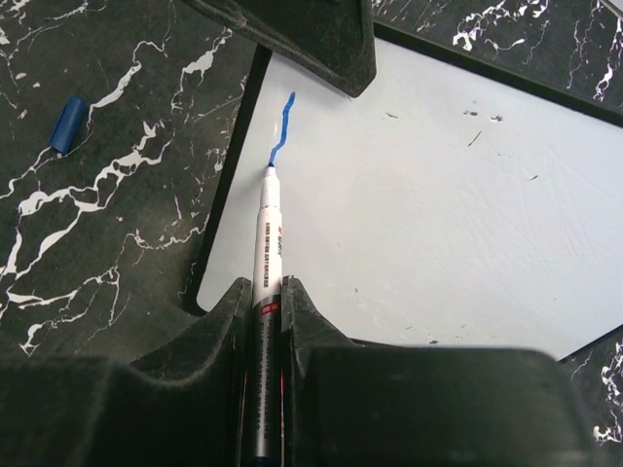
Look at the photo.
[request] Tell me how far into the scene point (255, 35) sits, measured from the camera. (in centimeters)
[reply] 14 cm
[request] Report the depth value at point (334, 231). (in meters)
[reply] 0.23 m
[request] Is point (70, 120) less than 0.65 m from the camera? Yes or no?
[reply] yes
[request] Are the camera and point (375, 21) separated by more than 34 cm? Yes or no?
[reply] no
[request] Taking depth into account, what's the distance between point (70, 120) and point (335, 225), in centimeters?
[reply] 20 cm
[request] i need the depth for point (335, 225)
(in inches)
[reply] 9 in
